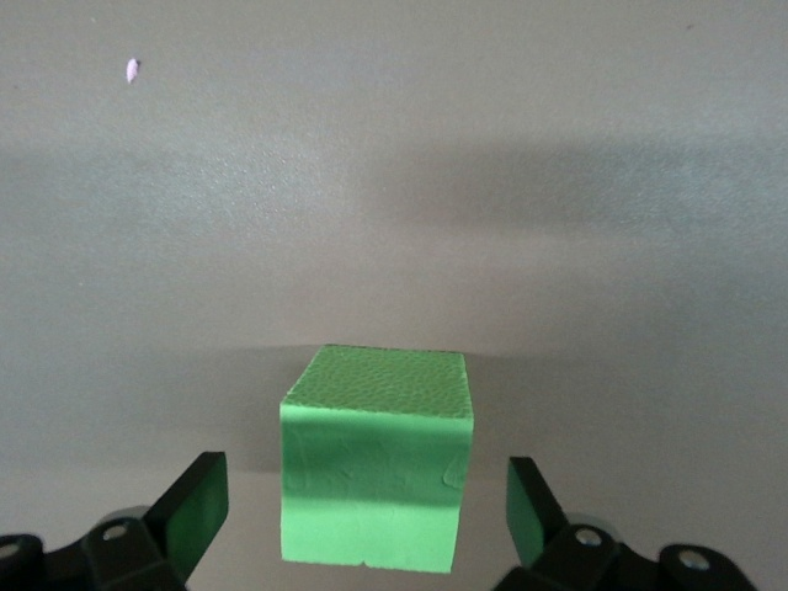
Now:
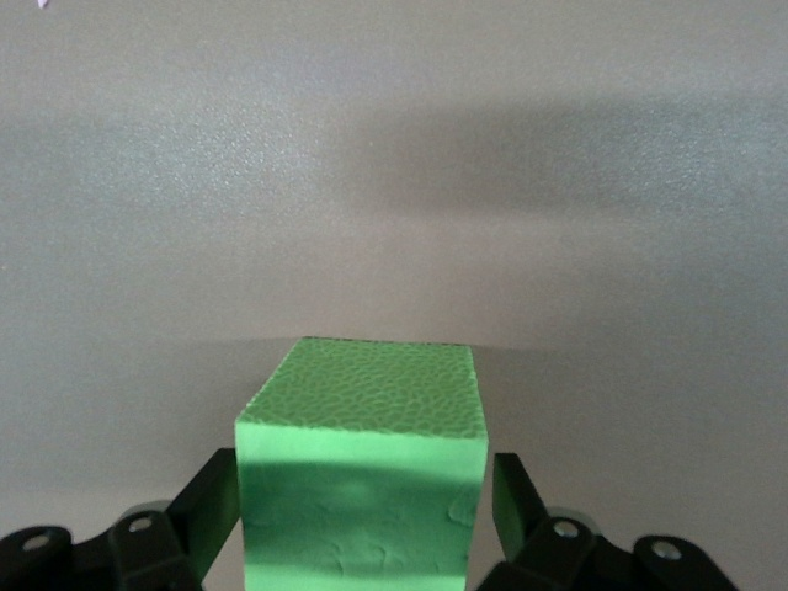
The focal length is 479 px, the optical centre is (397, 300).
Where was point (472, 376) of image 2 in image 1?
[463, 375]
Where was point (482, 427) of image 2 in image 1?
[469, 411]
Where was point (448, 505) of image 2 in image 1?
[443, 471]
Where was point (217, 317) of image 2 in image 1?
[254, 326]
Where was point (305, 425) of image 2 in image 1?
[334, 407]
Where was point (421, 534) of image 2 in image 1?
[422, 496]
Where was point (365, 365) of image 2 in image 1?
[377, 366]
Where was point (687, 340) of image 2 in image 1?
[642, 350]
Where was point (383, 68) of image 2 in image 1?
[395, 130]
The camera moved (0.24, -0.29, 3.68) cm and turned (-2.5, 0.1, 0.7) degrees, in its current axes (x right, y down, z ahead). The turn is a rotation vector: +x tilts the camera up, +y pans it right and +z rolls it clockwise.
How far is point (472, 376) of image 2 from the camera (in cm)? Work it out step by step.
Match in image 1: (463, 375)
Lens distortion: small
With the camera's turn undone = (463, 375) rotated by (2.5, -0.1, -0.7) degrees = (463, 353)
Parallax in y = 353 - 376 = -23 px
Pixels from centre = 353 - 300 = 53 px
Depth = (focal length × move down - pixels from centre × move ahead) / parallax = (479 × (-0.29) - 53 × 3.68) / (-23) = (-138.91 - 195.04) / (-23) = -333.95 / (-23) = 14.5 cm
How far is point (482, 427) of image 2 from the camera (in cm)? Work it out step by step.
Match in image 1: (469, 411)
Lens distortion: small
With the camera's turn undone = (469, 411) rotated by (2.5, -0.1, -0.7) degrees = (469, 388)
Parallax in y = 388 - 427 = -39 px
Pixels from centre = 388 - 300 = 88 px
Depth = (focal length × move down - pixels from centre × move ahead) / parallax = (479 × (-0.29) - 88 × 3.68) / (-39) = (-138.91 - 323.84) / (-39) = -462.75 / (-39) = 11.9 cm
